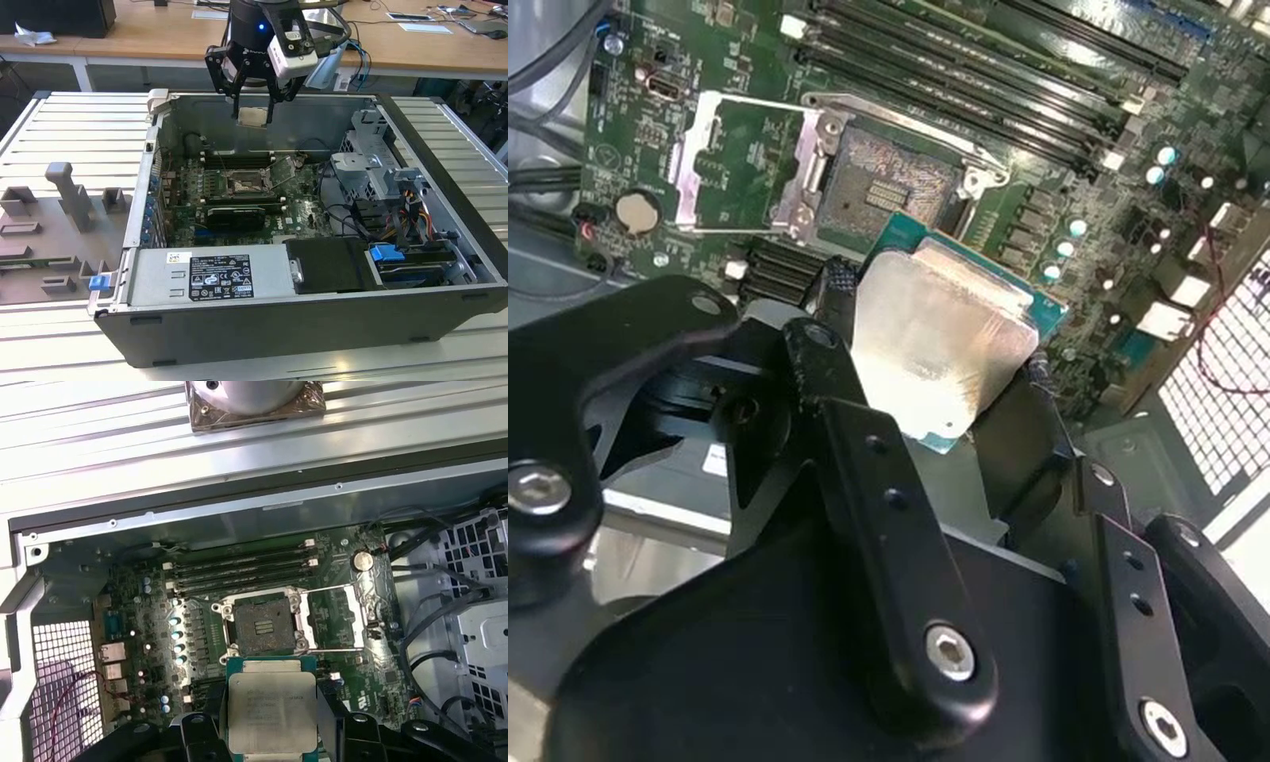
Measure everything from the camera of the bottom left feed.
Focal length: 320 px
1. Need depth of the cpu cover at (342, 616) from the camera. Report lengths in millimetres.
About 329 millimetres.
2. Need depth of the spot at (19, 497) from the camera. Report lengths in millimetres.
About 359 millimetres.
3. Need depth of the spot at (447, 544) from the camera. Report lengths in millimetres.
About 330 millimetres.
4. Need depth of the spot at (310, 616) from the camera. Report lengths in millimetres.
About 329 millimetres.
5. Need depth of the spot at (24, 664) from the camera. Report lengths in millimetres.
About 200 millimetres.
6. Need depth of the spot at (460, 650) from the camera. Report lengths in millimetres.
About 250 millimetres.
